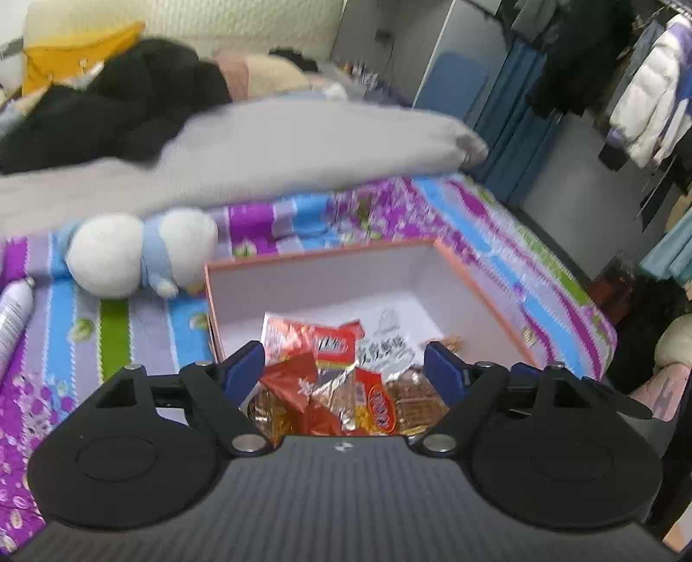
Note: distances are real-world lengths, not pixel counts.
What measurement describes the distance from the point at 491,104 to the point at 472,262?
205.7cm

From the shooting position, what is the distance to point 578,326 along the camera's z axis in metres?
0.603

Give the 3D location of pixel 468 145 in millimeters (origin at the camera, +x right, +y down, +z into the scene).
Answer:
(420, -432, 996)

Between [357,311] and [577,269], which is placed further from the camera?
[577,269]

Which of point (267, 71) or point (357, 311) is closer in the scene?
point (357, 311)

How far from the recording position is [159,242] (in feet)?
1.213

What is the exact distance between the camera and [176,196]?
490 mm

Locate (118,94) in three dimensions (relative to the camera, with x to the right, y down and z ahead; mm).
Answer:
(-542, -421, 546)

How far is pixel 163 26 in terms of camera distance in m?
1.068

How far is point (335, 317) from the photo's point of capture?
477mm

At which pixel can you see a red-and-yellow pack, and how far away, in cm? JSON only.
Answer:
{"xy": [381, 402], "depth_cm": 33.5}

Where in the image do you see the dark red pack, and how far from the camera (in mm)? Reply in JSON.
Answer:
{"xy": [299, 383], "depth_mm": 293}

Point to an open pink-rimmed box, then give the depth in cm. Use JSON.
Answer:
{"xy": [454, 299], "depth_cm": 46.5}

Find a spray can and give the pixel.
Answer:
[15,311]

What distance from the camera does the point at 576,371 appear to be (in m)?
0.500

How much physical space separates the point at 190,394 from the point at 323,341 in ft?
0.940

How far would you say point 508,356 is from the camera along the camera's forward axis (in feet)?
1.258

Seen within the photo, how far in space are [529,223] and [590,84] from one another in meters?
1.393

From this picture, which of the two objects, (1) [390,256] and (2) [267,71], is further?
(2) [267,71]

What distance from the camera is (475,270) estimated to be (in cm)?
62.1

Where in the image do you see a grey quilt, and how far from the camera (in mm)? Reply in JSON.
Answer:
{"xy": [260, 151], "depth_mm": 638}

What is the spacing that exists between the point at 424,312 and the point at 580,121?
7.091ft
